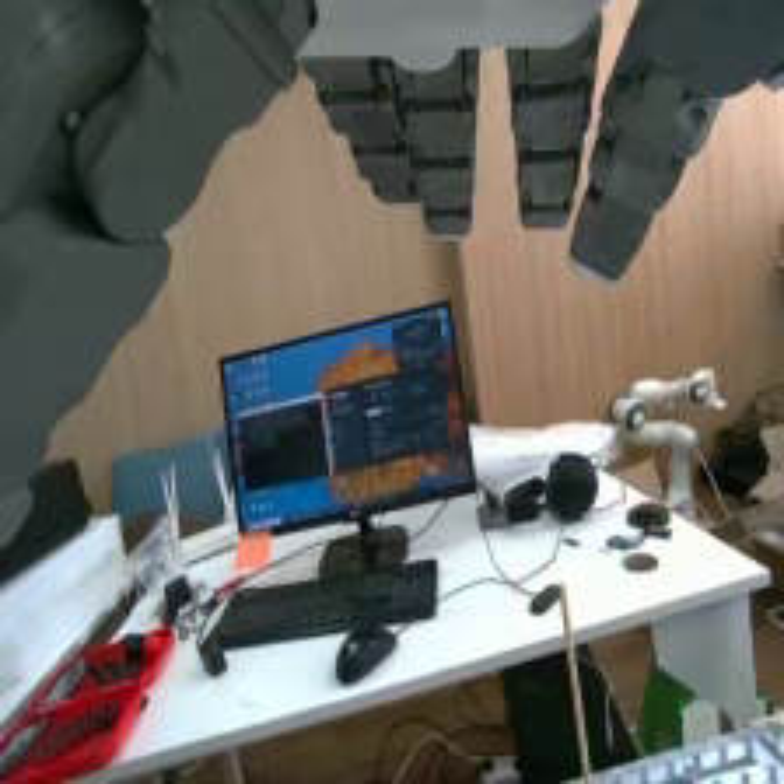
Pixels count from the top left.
- How long is the monitor at (358, 421) in reality? (Unit: metres) Number only.
= 0.532
- Farther one, the monitor at (358, 421) or the keyboard at (411, 593)?
= monitor
- Kindly provide the distance between the keyboard at (411, 593) and the monitor at (358, 421). (Unit: metres) Number only.
= 0.317
